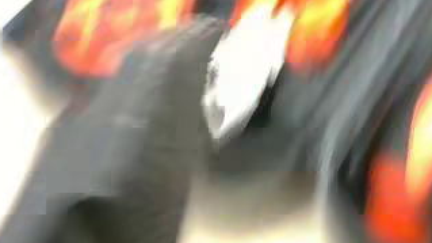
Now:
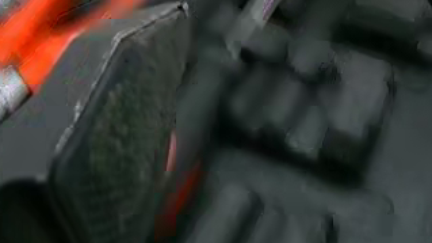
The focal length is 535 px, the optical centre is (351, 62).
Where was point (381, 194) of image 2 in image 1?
out of view
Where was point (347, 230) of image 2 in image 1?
out of view
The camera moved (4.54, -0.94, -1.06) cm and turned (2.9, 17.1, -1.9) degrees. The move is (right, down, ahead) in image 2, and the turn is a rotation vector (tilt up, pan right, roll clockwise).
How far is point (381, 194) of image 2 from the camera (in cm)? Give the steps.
In image 1: out of view, so can't triangulate
Depth ≈ 20.6 cm
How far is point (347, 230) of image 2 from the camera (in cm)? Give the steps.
In image 1: out of view, so can't triangulate
Depth ≈ 19.5 cm
